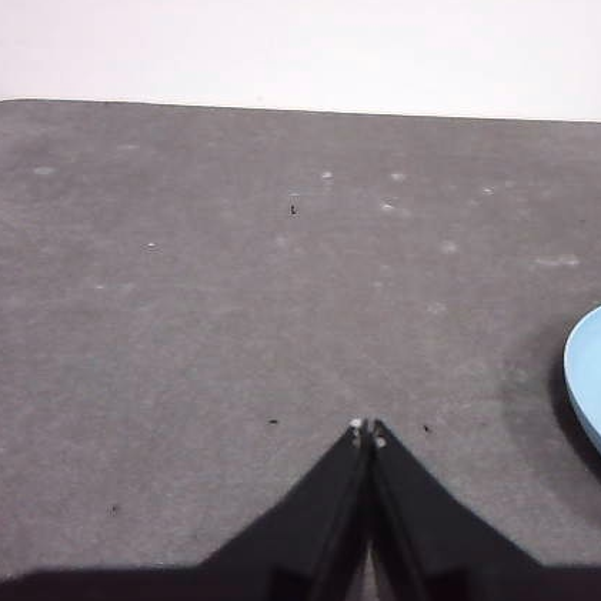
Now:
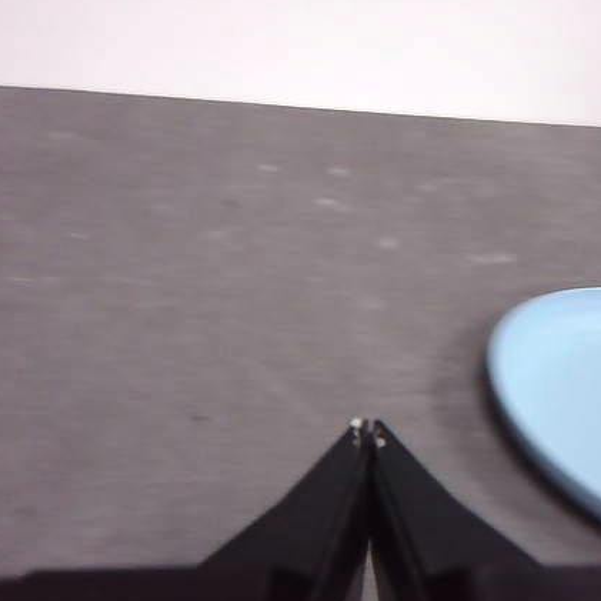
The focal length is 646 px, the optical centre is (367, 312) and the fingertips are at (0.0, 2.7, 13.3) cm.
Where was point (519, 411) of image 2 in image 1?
[588, 416]
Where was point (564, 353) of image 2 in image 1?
out of view
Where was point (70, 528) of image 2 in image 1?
[156, 527]
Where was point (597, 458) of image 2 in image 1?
out of view
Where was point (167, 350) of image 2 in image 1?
[240, 354]
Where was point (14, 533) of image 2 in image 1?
[104, 531]
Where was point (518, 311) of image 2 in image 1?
[588, 315]
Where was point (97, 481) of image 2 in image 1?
[181, 482]
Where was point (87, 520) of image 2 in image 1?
[174, 519]
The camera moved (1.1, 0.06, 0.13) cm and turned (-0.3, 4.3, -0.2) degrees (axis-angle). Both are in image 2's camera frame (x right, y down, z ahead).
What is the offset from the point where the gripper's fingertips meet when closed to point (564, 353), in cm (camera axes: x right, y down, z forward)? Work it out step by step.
Same point in image 1: out of view, so can't triangulate
Depth: about 37.6 cm
Right of the camera = (x - centre x) * depth / focal length = (564 - 367) * 37.6 / 646 = 11.5 cm
Down from the camera = (y - centre y) * depth / focal length = (353 - 312) * 37.6 / 646 = 2.4 cm
From the fingertips = (right, down, depth) - fingertips = (11.5, 2.4, 37.6) - (0.0, 2.7, 13.3) = (11.5, -0.3, 24.3) cm
If I closed now, would that point be between the fingertips? no
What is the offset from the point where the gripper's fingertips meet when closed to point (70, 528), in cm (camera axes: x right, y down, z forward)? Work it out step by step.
Same point in image 1: (156, 527)
Lens distortion: small
Corrected for the turn = (156, 527) rotated by (0.3, -4.3, 0.2) degrees = (101, 528)
Shift in x = 101 - 70 = 31 px
Pixels from centre = 101 - 367 = -266 px
Depth = (focal length * move right - pixels from centre * move ahead) / shift = (646 * 1.1 - (-266) * 0.13) / 31 = (710.6 - (-34.58)) / 31 = 745.18 / 31 = 24.0 cm
Right of the camera = (x - centre x) * depth / focal length = (70 - 367) * 24.0 / 646 = -11.0 cm
Down from the camera = (y - centre y) * depth / focal length = (528 - 312) * 24.0 / 646 = 8.0 cm
From the fingertips = (right, down, depth) - fingertips = (-11.0, 8.0, 24.0) - (0.0, 2.7, 13.3) = (-11.0, 5.3, 10.7) cm
If I closed now, would that point be between the fingertips? no
